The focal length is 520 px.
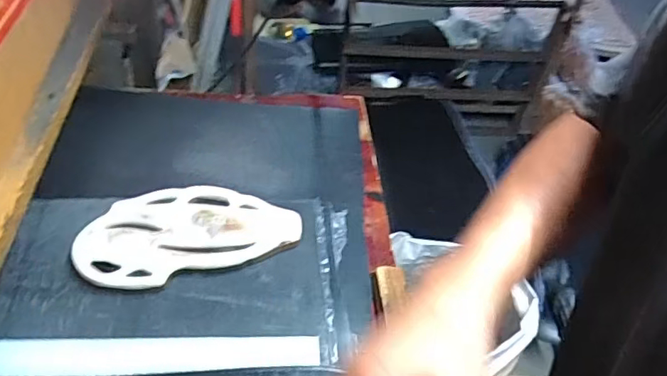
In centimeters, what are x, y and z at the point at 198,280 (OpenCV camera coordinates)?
(-14.6, 10.0, 56.6)

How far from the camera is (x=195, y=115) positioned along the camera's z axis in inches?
30.68

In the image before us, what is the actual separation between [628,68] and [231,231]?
417 millimetres

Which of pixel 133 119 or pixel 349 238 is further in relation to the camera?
pixel 133 119

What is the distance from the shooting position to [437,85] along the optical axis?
6.870 ft

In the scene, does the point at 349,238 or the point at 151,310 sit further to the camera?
the point at 349,238

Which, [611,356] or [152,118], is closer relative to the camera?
[611,356]

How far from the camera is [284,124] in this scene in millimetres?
780

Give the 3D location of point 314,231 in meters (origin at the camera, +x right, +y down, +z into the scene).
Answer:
(-0.023, 0.053, 0.640)

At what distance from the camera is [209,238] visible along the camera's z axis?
58.4 cm

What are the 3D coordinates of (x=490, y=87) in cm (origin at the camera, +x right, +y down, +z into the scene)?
(62.8, -40.3, 209.7)

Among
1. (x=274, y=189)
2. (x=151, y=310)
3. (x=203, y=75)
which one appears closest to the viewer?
(x=151, y=310)

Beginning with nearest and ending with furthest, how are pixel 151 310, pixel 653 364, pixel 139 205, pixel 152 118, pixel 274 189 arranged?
pixel 653 364
pixel 151 310
pixel 139 205
pixel 274 189
pixel 152 118

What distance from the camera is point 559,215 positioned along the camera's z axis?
0.347 meters

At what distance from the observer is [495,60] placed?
2.016m

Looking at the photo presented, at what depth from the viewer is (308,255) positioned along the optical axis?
0.615 meters

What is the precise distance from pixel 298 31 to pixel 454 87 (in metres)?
0.723

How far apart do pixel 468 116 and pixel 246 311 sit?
5.725 feet

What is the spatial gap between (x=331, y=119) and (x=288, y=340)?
1.288 ft

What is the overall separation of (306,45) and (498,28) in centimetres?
80.8

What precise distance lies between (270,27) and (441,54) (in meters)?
0.878

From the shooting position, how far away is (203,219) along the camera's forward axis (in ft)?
1.979

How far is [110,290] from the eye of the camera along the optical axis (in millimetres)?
546
